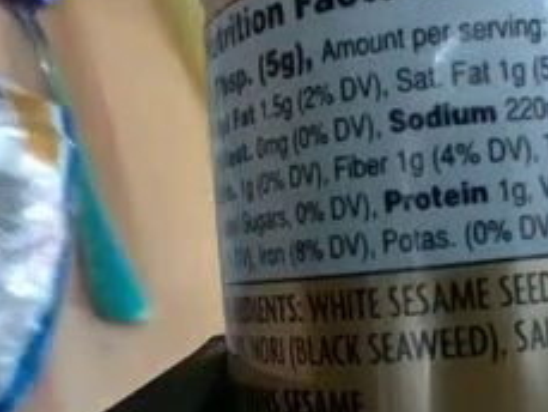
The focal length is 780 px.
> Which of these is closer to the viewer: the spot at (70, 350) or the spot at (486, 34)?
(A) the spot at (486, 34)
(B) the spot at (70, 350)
(A) the spot at (486, 34)
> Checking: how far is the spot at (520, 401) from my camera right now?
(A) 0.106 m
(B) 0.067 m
(B) 0.067 m
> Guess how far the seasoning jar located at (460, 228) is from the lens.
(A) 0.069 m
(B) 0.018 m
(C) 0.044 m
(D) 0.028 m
(A) 0.069 m
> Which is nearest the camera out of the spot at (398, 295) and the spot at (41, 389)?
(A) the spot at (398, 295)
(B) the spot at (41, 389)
(A) the spot at (398, 295)
